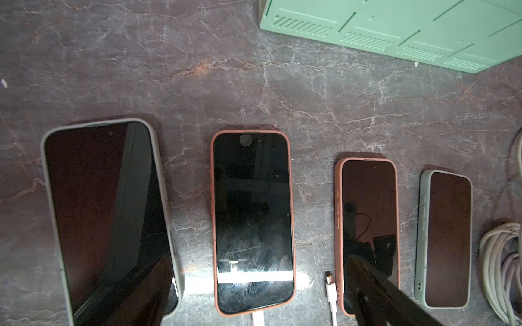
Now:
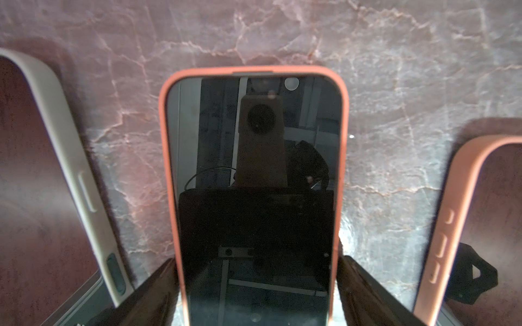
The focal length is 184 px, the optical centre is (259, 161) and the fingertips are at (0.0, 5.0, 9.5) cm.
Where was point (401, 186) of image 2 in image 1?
[317, 182]
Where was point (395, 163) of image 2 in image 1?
[312, 171]
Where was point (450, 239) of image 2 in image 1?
[339, 203]
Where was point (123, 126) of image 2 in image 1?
[184, 155]
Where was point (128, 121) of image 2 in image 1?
[187, 153]
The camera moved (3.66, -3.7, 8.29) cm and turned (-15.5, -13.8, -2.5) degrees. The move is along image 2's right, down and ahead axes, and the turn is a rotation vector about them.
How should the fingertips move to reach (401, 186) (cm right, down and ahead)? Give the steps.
In image 1: (317, 182)
Lens distortion: small
With the camera's turn undone = (317, 182) rotated by (15.5, 13.8, 2.5) degrees = (371, 135)
Parallax in y = 135 - 186 = -51 px
Pixels from centre = 135 - 161 = -26 px
Depth = (focal length * move down - pixels from centre * move ahead) / parallax = (184 * (-3.7) - (-26) * 8.29) / (-51) = (-680.8 - (-215.54)) / (-51) = -465.26 / (-51) = 9.1 cm
Right of the camera = (x - centre x) * depth / focal length = (401 - 259) * 9.1 / 184 = 7.0 cm
Down from the camera = (y - centre y) * depth / focal length = (186 - 161) * 9.1 / 184 = 1.2 cm
Offset = (right, down, depth) - fingertips = (7.0, 1.2, 9.1) - (0.0, 5.0, 9.5) = (7.0, -3.8, -0.4) cm
If I closed now, would that point be between the fingertips? no
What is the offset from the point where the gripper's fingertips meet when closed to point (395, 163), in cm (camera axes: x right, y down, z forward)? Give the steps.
In image 1: (312, 171)
Lens distortion: small
With the camera's turn undone = (312, 171) rotated by (15.5, 13.8, 2.5) degrees = (367, 122)
Parallax in y = 122 - 163 = -41 px
Pixels from centre = 122 - 161 = -39 px
Depth = (focal length * move down - pixels from centre * move ahead) / parallax = (184 * (-3.7) - (-39) * 8.29) / (-41) = (-680.8 - (-323.31)) / (-41) = -357.49 / (-41) = 8.7 cm
Right of the camera = (x - centre x) * depth / focal length = (395 - 259) * 8.7 / 184 = 6.4 cm
Down from the camera = (y - centre y) * depth / focal length = (163 - 161) * 8.7 / 184 = 0.1 cm
Offset = (right, down, depth) - fingertips = (6.4, 0.1, 8.7) - (0.0, 5.0, 9.5) = (6.4, -4.9, -0.8) cm
If I closed now, would that point be between the fingertips? no
